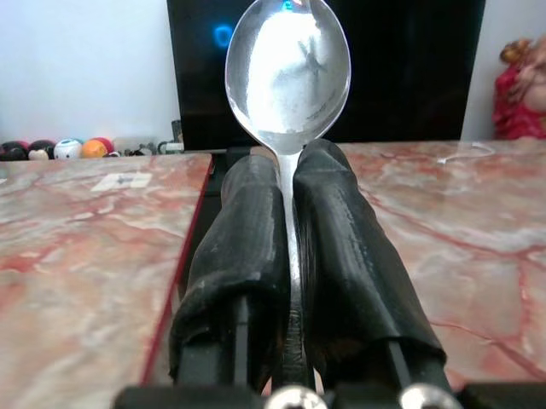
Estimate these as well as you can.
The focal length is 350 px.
Of the two, the upright spoon at (287, 77) and pixel (191, 169), which one is farther back? Reply in plain English.

That would be pixel (191, 169).

Pixel (292, 60) or pixel (488, 216), which one's closer? Reply in plain English.

The nearer one is pixel (292, 60).

checking depth order, pixel (43, 141) or pixel (469, 152) nearer the camera? Reply in plain English.

Pixel (469, 152), it seems.

Which of the two, pixel (56, 298) or pixel (312, 129), is further from the camera? Reply in plain English.

The farther one is pixel (56, 298).

How far apart are pixel (488, 216) and the upright spoon at (287, 77) in real space, point to point? Round it. Reply in plain English.

About 20 in apart.

